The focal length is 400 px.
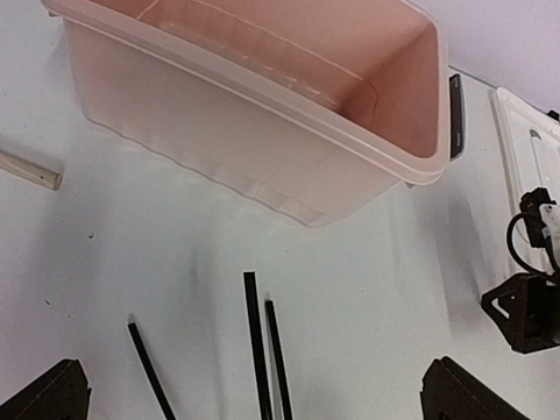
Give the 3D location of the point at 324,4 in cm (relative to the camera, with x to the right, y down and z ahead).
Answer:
(4.3, -18.9, 33.1)

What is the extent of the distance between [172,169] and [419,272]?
0.831 ft

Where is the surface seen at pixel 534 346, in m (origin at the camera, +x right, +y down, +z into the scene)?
(0.220, 0.120, 0.281)

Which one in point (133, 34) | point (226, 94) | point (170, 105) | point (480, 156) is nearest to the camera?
point (133, 34)

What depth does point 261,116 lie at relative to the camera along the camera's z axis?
230 millimetres

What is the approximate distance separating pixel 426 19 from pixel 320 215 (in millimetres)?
210

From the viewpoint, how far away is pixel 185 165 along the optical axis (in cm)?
33.0

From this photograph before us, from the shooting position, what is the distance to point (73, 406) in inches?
3.32

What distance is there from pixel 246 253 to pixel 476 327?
254 millimetres

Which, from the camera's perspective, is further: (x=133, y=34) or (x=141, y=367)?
(x=141, y=367)

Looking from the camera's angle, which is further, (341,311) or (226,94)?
(341,311)

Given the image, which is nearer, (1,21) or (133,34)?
(133,34)

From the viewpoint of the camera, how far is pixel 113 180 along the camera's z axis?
306 mm

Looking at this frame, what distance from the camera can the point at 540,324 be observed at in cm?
28.1

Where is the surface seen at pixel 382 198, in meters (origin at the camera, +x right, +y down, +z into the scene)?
(0.105, -0.011, 0.398)

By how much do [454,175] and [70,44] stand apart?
17.03 inches

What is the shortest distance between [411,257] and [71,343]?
1.019ft

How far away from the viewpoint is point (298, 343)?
301 mm

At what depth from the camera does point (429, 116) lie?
0.876 feet

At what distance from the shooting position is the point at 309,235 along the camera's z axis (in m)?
0.35

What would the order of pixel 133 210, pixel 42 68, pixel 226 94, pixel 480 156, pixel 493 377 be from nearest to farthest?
pixel 226 94, pixel 133 210, pixel 42 68, pixel 493 377, pixel 480 156

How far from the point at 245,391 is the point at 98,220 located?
0.563 ft

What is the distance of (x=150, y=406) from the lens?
9.56 inches
